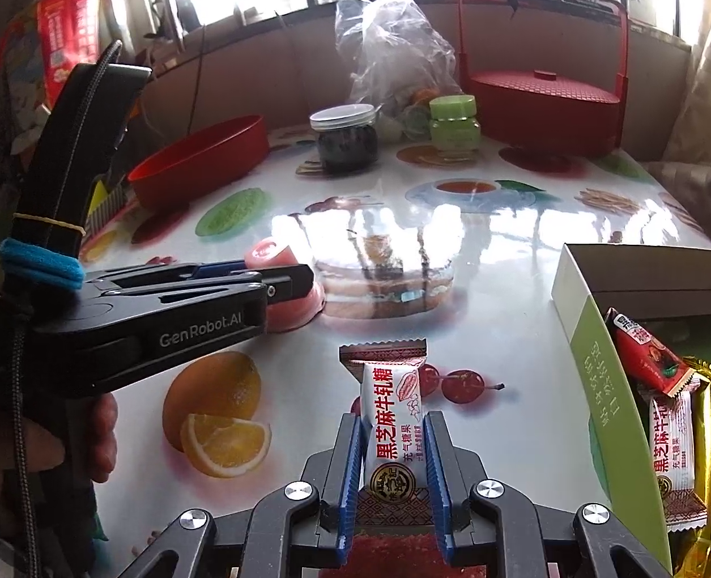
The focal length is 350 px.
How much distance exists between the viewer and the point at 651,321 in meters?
0.146

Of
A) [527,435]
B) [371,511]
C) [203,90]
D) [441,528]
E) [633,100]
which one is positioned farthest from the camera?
[203,90]

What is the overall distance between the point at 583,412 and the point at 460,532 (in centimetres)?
10.2

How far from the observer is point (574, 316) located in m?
0.144

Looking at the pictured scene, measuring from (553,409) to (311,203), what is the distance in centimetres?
25.9

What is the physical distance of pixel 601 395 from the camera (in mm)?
113

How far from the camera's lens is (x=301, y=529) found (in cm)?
6.5

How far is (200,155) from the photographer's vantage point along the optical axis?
1.213ft

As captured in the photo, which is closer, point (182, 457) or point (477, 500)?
point (477, 500)

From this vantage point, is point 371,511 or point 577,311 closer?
point 371,511

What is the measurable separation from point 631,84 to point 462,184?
51.1 cm

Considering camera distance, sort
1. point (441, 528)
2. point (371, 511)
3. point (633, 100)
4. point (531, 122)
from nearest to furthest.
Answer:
point (441, 528)
point (371, 511)
point (531, 122)
point (633, 100)

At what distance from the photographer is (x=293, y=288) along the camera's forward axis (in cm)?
18.0

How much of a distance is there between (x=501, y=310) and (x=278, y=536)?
0.160 metres

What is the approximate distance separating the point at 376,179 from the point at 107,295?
0.883 feet

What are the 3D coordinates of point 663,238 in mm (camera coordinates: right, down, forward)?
(245, -51, 199)

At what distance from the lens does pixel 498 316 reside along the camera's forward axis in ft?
0.577

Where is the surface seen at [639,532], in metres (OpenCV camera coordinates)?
(0.095, 0.079, 0.065)

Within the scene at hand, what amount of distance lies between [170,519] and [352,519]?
0.114m

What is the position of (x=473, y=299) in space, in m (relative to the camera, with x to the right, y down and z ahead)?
(0.066, 0.005, 0.188)

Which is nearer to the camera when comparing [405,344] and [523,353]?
[405,344]

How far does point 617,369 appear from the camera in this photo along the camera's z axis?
0.101 meters

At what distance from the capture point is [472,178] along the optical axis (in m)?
0.301
